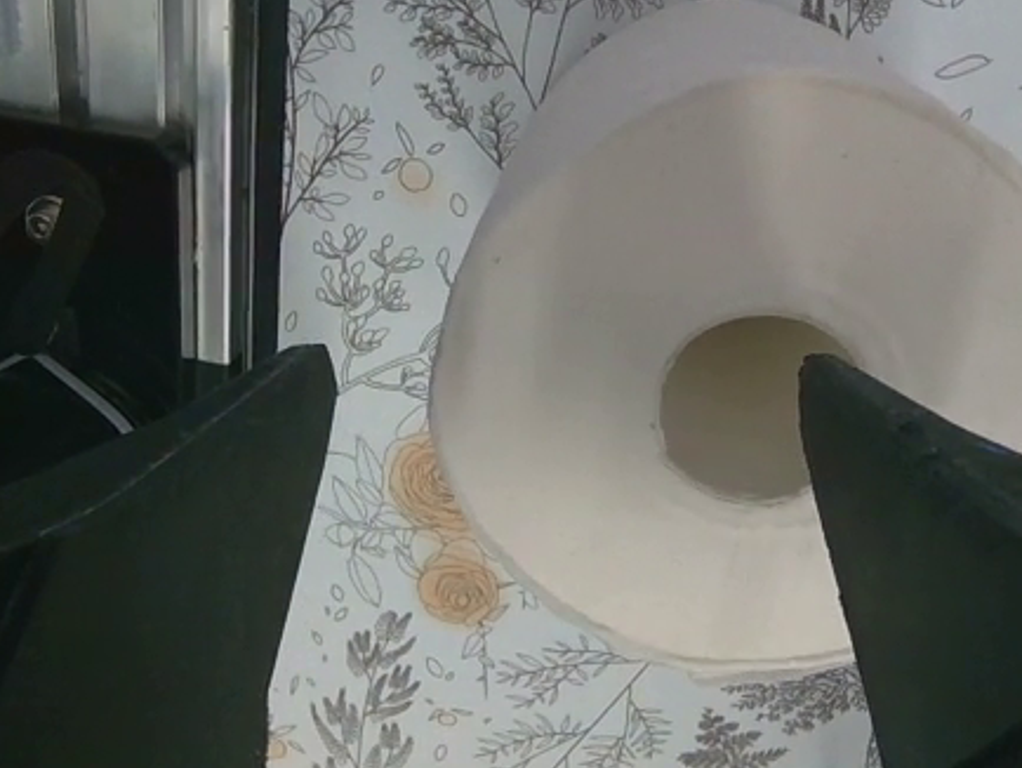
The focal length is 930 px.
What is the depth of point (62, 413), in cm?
25.3
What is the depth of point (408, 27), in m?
0.233
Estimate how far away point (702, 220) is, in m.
0.137
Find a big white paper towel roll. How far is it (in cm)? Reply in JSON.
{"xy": [726, 201], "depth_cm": 13.5}
